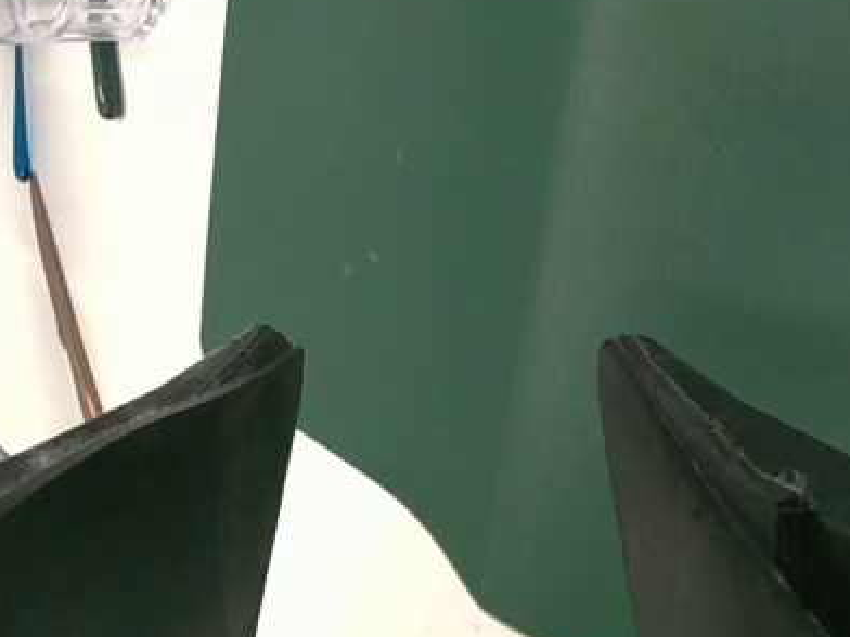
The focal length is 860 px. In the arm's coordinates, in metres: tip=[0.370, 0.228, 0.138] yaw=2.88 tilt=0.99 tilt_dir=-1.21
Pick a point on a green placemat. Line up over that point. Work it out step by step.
Green placemat: at (733, 44)
Where the gripper would land: (763, 277)
Error right in the picture ≈ -0.010 m
Error up in the picture ≈ 0.066 m
Picture right, in the arm's axes = (cos(yaw), sin(yaw)) = (cos(2.88), sin(2.88)) = (-0.966, 0.259)
Picture up, in the arm's axes = (-sin(yaw), cos(yaw)) = (-0.259, -0.966)
Move = error right × picture right + error up × picture up = -0.010 × (-0.966, 0.259) + 0.066 × (-0.259, -0.966) = (-0.007, -0.066) m
Goal = tip + move = (0.370, 0.228) + (-0.007, -0.066) = (0.363, 0.162) m
Distance to move = √((-0.007)² + (-0.066)²) = 0.066 m
Lined up to begin with (within 0.02 m)? 0.066 ≥ 0.02, so no
